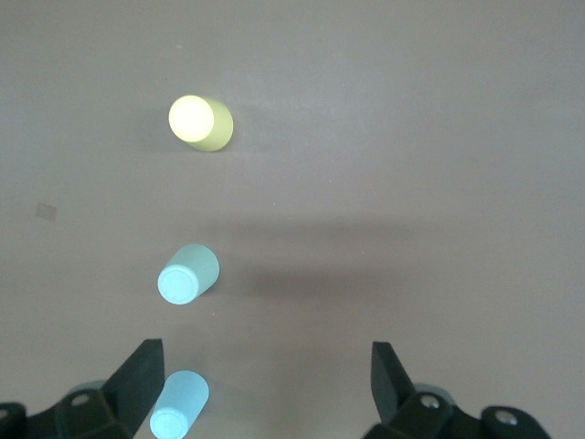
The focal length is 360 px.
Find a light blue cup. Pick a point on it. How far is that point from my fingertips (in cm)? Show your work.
Where the fingertips would meet: at (271, 349), depth ≈ 16.4 cm
Light blue cup: at (192, 270), depth ≈ 47.3 cm
Ahead = object depth − fingertip depth = 47.3 − 16.4 = 30.9 cm
Right of the fingertips ≈ -12.6 cm
Down from the fingertips ≈ 0.6 cm
Straight-line distance = √(ahead² + right² + down²) = √(30.9² + (-12.6)² + 0.6²) = 33.4 cm
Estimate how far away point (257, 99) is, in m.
0.512
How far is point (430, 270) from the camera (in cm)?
54.8
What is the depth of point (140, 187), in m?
0.535
